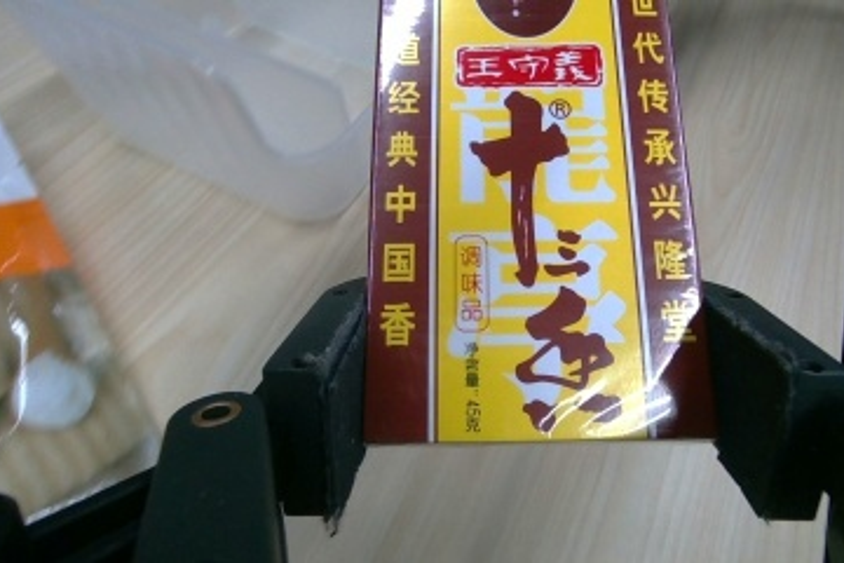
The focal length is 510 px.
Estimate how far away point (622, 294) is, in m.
0.079
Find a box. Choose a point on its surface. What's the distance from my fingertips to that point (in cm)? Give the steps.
Where the fingertips would meet: at (528, 315), depth ≈ 11.4 cm
Box: at (538, 338), depth ≈ 7.7 cm
Forward = object depth − fingertip depth = 7.7 − 11.4 = -3.7 cm
Right of the fingertips ≈ -0.2 cm
Down from the fingertips ≈ 0.1 cm
Straight-line distance = √(forward² + right² + down²) = √((-3.7)² + (-0.2)² + 0.1²) = 3.7 cm
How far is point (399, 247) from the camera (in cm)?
8.0
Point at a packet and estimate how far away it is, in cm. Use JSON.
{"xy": [69, 421], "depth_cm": 16.7}
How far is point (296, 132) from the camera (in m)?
0.228
